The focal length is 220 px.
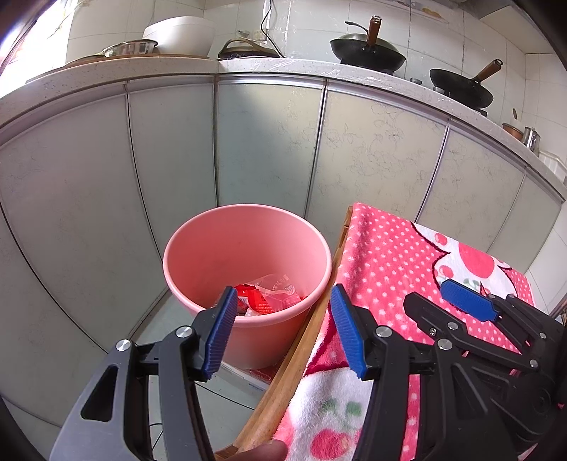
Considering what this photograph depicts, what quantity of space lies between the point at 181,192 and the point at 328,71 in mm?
595

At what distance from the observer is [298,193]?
76.7cm

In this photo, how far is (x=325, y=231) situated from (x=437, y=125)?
559 mm

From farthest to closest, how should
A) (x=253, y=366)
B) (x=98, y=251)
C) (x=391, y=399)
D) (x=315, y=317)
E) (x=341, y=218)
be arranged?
(x=341, y=218) > (x=98, y=251) > (x=253, y=366) > (x=315, y=317) > (x=391, y=399)

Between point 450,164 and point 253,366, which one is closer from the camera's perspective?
point 253,366

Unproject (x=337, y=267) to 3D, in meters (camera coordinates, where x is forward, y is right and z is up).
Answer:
(0.283, 0.070, -0.043)

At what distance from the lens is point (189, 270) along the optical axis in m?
0.32

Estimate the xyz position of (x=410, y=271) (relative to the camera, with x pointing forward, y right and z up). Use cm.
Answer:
(28.2, 18.8, -5.4)

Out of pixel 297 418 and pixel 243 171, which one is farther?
pixel 243 171

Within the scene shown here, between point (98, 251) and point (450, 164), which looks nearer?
point (98, 251)

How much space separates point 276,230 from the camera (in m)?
0.38

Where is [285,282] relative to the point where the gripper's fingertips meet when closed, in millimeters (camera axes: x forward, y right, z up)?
(238, 2, -48)

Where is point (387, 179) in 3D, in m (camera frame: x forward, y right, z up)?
(0.632, 0.333, 0.175)

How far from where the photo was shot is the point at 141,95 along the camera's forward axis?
364mm

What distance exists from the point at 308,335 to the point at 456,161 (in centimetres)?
68.9

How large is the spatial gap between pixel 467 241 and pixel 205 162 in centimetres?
104.6

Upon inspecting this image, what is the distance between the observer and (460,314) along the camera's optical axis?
220mm

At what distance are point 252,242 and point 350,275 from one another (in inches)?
8.14

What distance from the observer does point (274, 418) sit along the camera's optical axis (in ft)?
0.43

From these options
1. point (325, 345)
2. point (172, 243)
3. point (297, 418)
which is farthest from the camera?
point (172, 243)

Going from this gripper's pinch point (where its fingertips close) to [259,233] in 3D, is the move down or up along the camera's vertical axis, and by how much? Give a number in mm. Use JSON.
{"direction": "up", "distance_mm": 36}

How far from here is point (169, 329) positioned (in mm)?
631

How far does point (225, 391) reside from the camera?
499 millimetres

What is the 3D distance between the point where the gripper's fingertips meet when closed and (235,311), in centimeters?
3.4

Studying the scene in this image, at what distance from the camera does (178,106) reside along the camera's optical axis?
0.50 metres

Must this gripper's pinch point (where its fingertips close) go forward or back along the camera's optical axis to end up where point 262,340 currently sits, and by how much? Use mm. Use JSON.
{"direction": "forward", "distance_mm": 112}

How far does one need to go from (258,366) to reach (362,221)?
12.35 inches
